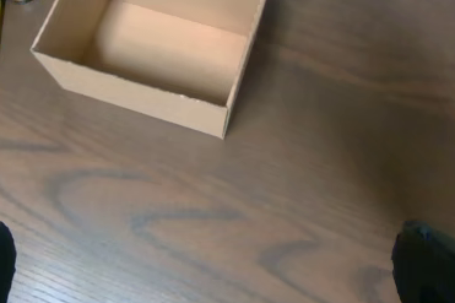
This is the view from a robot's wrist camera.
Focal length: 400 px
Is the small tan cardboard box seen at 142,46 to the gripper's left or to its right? left
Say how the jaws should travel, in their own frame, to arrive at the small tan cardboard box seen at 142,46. left 6.8 cm, down 6.0 cm, forward 38.7 cm
